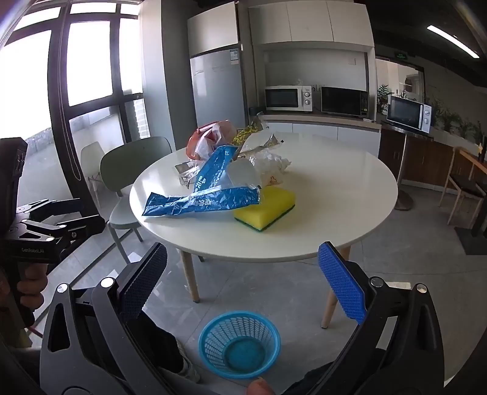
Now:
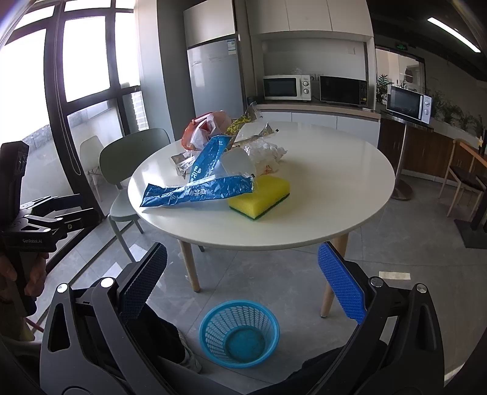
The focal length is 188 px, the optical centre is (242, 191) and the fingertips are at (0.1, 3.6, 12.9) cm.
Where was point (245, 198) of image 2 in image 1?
[252, 209]
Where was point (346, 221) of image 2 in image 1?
[350, 231]
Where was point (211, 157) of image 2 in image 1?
[217, 168]
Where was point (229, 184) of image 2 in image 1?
[235, 195]
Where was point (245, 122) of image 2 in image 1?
[251, 132]
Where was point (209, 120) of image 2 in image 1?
[215, 129]
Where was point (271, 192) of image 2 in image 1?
[277, 203]
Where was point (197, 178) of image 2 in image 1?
[201, 188]
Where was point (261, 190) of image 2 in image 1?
[267, 201]
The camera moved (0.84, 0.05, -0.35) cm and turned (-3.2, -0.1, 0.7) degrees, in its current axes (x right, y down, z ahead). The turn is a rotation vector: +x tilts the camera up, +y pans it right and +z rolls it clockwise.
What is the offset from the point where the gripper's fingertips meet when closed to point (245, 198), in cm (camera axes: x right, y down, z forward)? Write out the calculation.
Same point in image 1: (252, 209)
Lens distortion: small
Corrected for the turn = (252, 209) rotated by (3.2, 0.1, -0.7) degrees = (252, 198)
Disparity in x = 252 − 245 = 7 px, too small to triangulate
Depth by eye ≈ 26.1 cm
Right of the camera = (x − centre x) × depth ÷ focal length = (245 − 242) × 26.1 ÷ 188 = 0.4 cm
Down from the camera = (y − centre y) × depth ÷ focal length = (198 − 191) × 26.1 ÷ 188 = 1.0 cm
From the fingertips = (right, down, depth) − fingertips = (0.4, 1.0, 26.1) − (0.1, 3.6, 12.9) = (0.3, -2.6, 13.2) cm
Would closing now pinch that exact spot? no
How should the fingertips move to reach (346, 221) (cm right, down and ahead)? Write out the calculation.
Same point in image 1: (350, 231)
Lens distortion: too large to triangulate
Depth by eye ≈ 23.6 cm
Right of the camera ≈ 14.8 cm
Down from the camera ≈ 4.2 cm
From the fingertips = (right, down, depth) − fingertips = (14.8, 4.2, 23.6) − (0.1, 3.6, 12.9) = (14.7, 0.6, 10.7) cm
Would closing now pinch that exact spot? no
